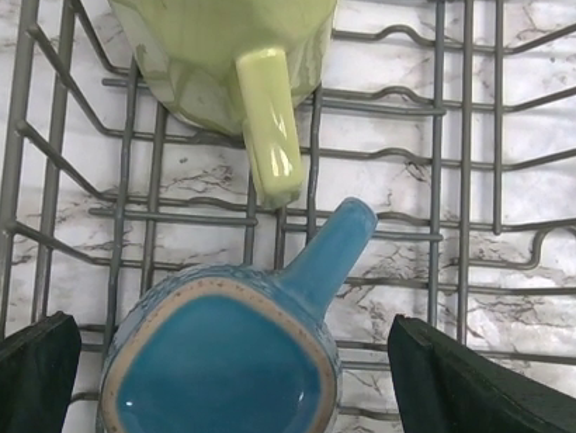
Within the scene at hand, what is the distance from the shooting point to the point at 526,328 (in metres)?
0.257

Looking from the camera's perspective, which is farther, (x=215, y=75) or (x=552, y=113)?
(x=552, y=113)

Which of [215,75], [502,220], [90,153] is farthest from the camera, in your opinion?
[502,220]

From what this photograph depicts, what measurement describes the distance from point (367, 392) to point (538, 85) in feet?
0.556

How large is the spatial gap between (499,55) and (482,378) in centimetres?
21.7

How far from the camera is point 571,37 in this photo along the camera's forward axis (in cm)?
28.4

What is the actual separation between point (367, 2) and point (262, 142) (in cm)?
12.8

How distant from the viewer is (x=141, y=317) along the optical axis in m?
0.131

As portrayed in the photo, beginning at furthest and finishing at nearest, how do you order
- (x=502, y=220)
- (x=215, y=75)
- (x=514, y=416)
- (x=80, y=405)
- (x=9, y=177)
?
(x=502, y=220), (x=80, y=405), (x=215, y=75), (x=9, y=177), (x=514, y=416)

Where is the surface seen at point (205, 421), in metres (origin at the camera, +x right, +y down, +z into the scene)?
(-0.019, 0.047, 0.123)

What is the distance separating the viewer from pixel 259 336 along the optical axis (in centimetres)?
12.8

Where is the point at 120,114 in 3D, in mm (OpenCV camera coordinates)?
(-75, -45, 247)

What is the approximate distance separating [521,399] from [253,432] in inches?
2.42

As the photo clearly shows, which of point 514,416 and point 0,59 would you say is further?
point 0,59

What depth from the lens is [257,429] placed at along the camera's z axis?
0.406 ft

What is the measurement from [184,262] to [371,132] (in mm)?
104

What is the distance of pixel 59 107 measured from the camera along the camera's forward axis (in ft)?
0.626

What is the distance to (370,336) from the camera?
0.245 metres

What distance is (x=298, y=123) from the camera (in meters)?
0.256

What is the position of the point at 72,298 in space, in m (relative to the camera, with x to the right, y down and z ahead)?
(-0.093, 0.035, 0.231)

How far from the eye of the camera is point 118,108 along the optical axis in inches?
9.72

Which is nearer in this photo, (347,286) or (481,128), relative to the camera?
(347,286)

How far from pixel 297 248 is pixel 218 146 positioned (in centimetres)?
5.8
